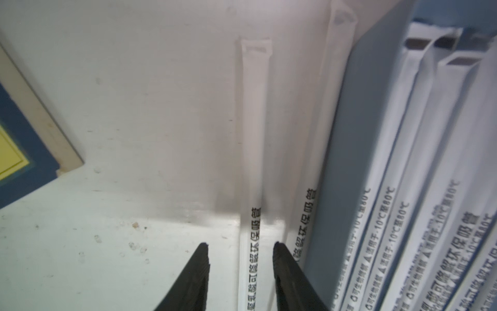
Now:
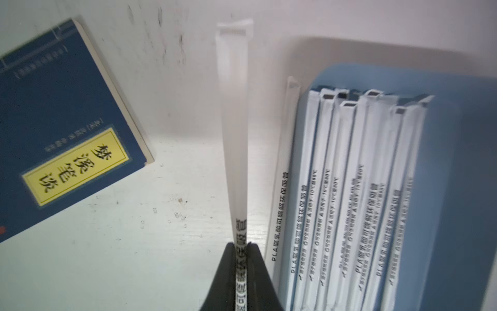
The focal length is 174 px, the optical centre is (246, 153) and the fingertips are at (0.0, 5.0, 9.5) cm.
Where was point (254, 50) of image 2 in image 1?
out of view
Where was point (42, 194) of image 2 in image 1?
out of view
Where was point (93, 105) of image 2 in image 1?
out of view
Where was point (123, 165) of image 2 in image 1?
[22, 173]
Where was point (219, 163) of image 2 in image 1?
[197, 171]
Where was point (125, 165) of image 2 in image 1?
[25, 174]
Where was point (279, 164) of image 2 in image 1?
[305, 177]
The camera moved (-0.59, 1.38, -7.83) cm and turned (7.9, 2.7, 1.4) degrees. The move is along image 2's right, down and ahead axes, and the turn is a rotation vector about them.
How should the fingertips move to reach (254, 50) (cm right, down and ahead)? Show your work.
In image 1: out of view, so can't triangulate
Estimated depth ≈ 16.2 cm
Right of the camera ≈ 0.7 cm
Down from the camera ≈ -9.0 cm
From the fingertips = (right, down, depth) − fingertips = (0.7, -9.0, 16.2) − (0.0, 5.0, 9.5) = (0.7, -14.0, 6.7) cm
Between the fingers? no
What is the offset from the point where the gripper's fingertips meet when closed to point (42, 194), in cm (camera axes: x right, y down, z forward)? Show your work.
In image 1: out of view, so can't triangulate
Estimated depth ≈ 15.9 cm
Right of the camera ≈ -18.7 cm
Down from the camera ≈ 3.5 cm
From the fingertips = (right, down, depth) − fingertips = (-18.7, 3.5, 15.9) − (0.0, 5.0, 9.5) = (-18.7, -1.5, 6.4) cm
Between the fingers? no
